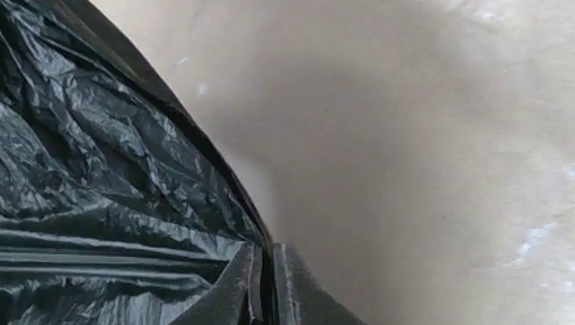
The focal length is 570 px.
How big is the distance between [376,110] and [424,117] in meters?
0.023

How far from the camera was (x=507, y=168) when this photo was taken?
0.226m

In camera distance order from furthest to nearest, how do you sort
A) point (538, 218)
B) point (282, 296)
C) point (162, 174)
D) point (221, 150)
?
point (221, 150)
point (538, 218)
point (162, 174)
point (282, 296)

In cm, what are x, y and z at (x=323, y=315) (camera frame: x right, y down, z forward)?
(0.6, 2.5, 9.2)

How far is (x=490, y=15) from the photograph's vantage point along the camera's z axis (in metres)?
0.223

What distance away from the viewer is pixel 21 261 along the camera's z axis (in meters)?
0.205

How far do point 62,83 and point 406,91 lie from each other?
0.456 feet

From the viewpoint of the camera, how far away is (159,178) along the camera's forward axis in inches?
7.29

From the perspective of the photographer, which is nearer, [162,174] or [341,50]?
[162,174]

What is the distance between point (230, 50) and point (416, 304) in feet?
0.523

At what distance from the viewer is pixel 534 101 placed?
0.217m

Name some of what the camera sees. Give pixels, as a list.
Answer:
- film (8,171)

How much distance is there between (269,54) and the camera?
289 millimetres

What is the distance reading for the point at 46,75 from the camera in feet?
0.628

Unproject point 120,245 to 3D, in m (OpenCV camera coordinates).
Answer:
(-0.057, 0.028, 0.192)

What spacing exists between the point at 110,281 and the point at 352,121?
130 mm

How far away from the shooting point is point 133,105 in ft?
0.593

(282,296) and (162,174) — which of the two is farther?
(162,174)
